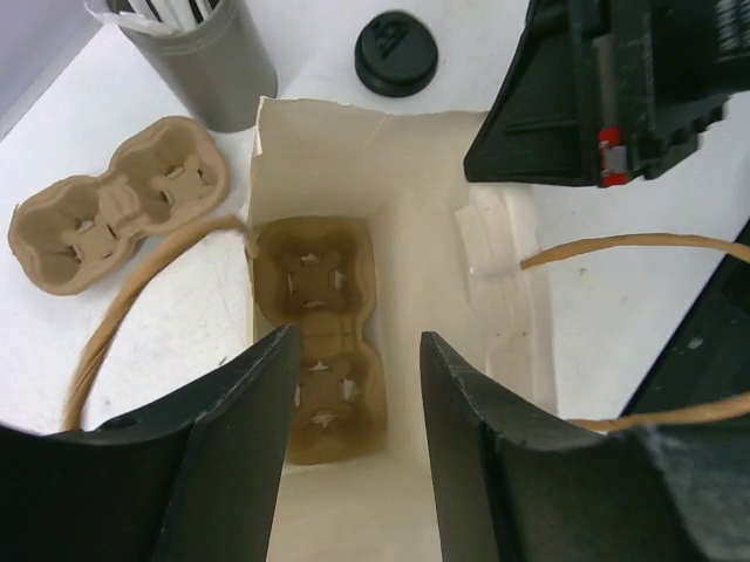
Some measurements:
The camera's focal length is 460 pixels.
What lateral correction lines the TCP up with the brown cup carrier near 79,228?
303 millimetres to the left
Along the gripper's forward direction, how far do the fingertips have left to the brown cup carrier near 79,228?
259 millimetres
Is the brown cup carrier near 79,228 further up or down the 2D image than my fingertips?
up
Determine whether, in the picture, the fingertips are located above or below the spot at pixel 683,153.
below
